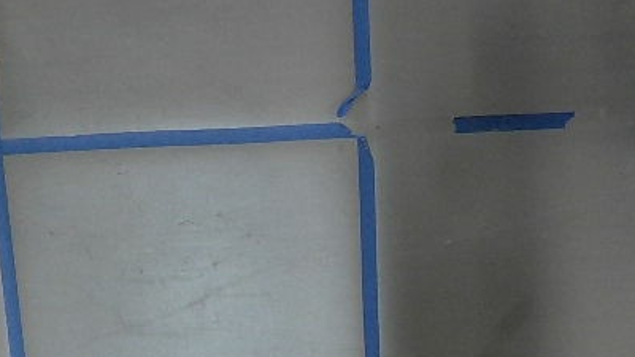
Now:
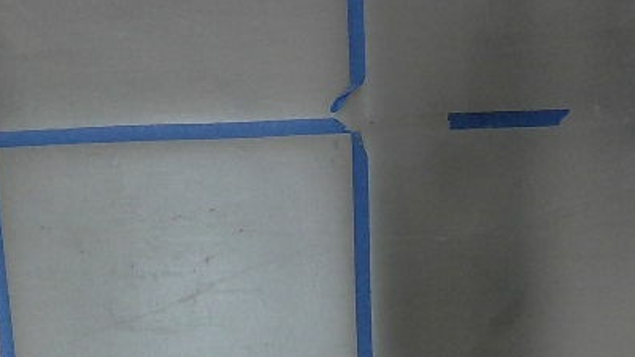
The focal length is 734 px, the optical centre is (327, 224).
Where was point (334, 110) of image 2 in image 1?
[340, 114]
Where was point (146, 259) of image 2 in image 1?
[155, 264]
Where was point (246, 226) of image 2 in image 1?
[254, 230]
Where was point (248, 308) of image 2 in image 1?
[256, 312]
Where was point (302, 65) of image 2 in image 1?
[308, 71]
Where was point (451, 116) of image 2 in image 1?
[457, 120]
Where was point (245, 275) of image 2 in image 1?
[253, 279]
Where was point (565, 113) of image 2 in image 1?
[570, 116]
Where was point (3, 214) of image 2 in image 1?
[13, 221]
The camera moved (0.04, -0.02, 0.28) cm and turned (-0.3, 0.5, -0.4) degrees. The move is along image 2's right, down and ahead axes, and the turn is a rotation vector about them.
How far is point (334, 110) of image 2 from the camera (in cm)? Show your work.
Match in image 1: (340, 114)
Lens distortion: small
Without the rotation = (340, 114) rotated by (0.3, -0.5, 0.4) degrees = (334, 110)
Disparity in x = 334 - 334 = 0 px, too small to triangulate
Estimated depth ~ 45.9 cm
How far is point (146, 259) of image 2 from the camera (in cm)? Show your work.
Match in image 1: (155, 264)
Lens distortion: small
Without the rotation = (155, 264) rotated by (0.3, -0.5, 0.4) degrees = (148, 259)
Disparity in x = 148 - 146 = 2 px, too small to triangulate
Estimated depth ~ 48.2 cm
